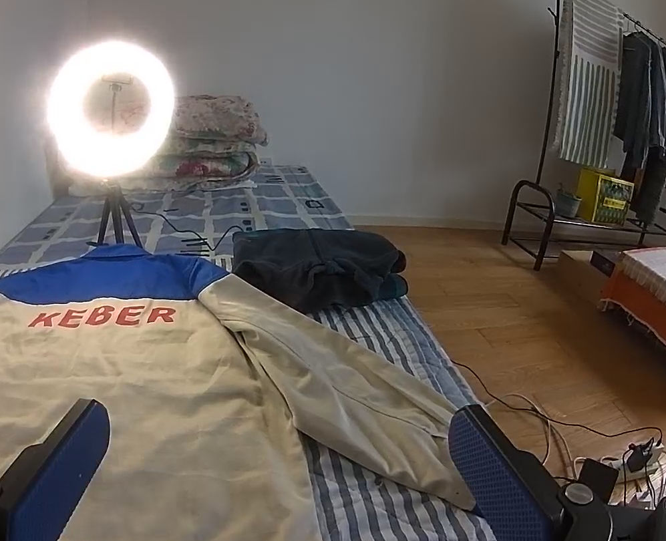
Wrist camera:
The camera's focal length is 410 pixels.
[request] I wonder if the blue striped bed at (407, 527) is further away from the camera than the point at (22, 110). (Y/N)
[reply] N
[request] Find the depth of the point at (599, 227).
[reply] 186.6 cm
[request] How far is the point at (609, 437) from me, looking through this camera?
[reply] 81.1 cm
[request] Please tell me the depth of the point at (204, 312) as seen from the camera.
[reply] 56.0 cm
